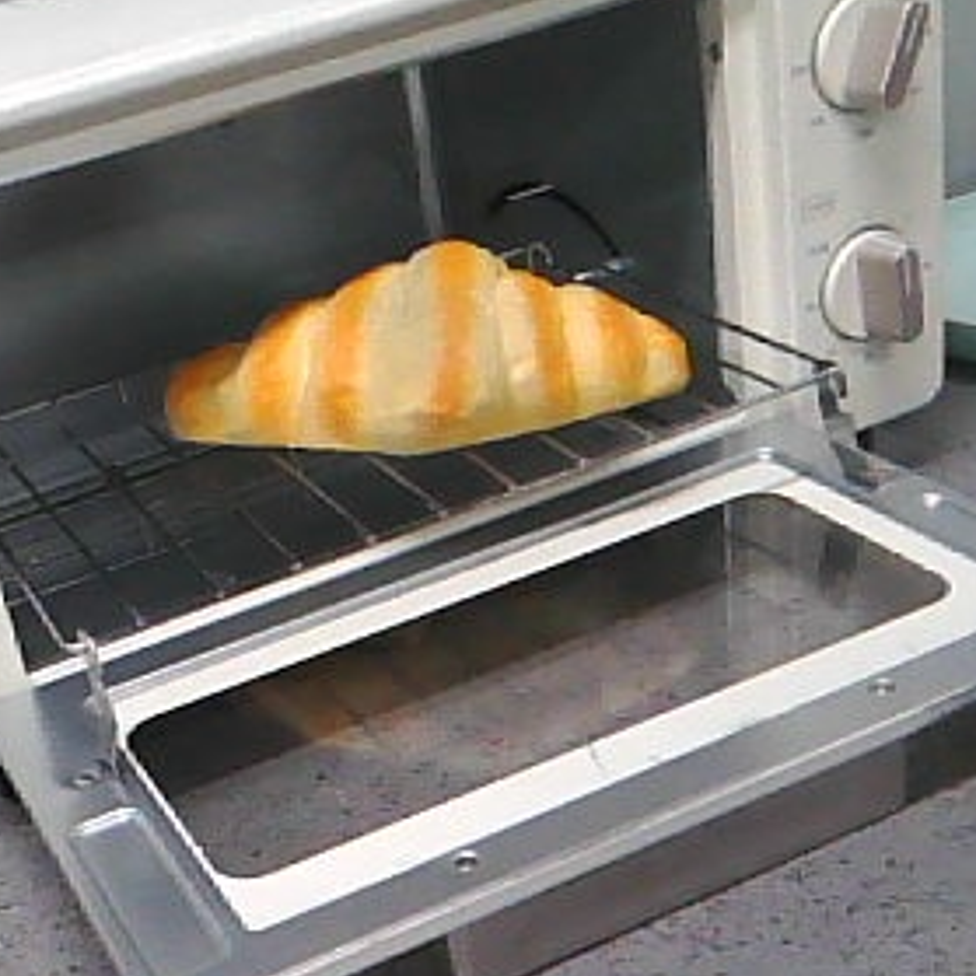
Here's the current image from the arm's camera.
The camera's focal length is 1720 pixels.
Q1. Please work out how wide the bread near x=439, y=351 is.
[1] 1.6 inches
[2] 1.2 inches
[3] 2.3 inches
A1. [3] 2.3 inches

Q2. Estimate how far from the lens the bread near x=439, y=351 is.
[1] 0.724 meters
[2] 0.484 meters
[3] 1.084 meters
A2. [2] 0.484 meters

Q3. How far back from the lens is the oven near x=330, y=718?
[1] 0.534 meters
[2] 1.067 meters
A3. [1] 0.534 meters

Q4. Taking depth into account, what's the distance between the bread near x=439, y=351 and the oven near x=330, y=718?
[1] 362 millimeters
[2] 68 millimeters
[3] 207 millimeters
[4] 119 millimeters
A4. [4] 119 millimeters

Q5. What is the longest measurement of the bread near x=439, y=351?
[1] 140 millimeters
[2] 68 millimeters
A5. [1] 140 millimeters

